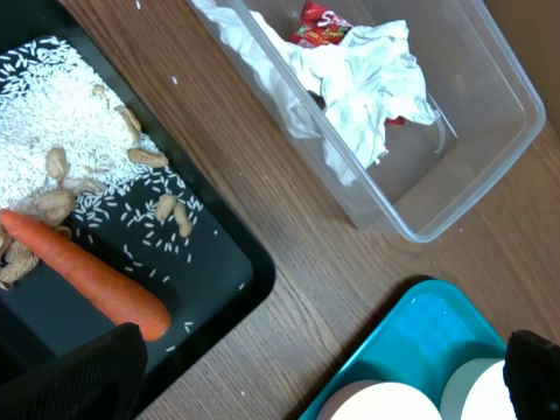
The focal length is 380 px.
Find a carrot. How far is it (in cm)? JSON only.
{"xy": [117, 295], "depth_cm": 26.3}
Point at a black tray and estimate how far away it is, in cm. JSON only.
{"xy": [18, 327], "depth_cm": 26.3}
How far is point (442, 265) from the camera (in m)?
0.399
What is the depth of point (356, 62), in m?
0.321
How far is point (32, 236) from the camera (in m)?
0.256
